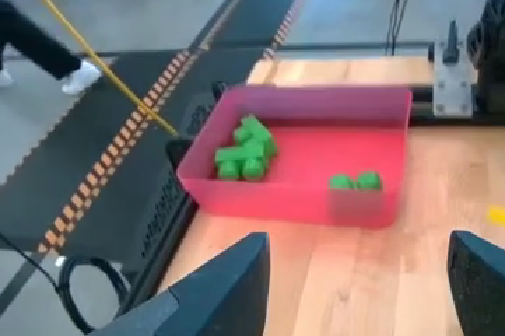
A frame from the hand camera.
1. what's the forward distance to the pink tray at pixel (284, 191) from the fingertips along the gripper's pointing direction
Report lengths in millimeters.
Still 353 mm.
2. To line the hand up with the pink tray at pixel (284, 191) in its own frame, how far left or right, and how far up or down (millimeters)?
It's 46 mm to the left and 119 mm down in the gripper's frame.
